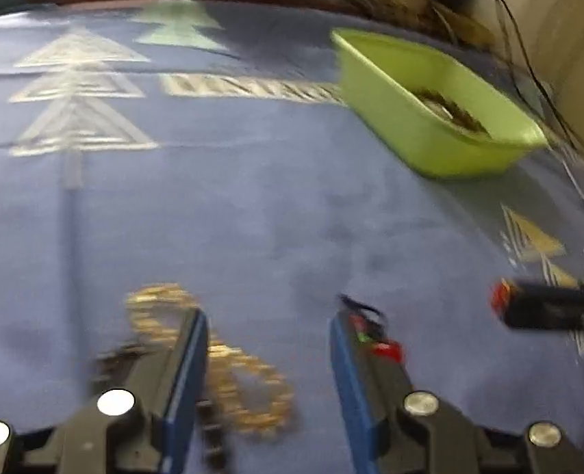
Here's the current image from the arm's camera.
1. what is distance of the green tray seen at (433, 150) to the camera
29.0 centimeters
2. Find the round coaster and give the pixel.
No round coaster in this image
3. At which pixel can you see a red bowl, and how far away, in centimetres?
Red bowl not visible
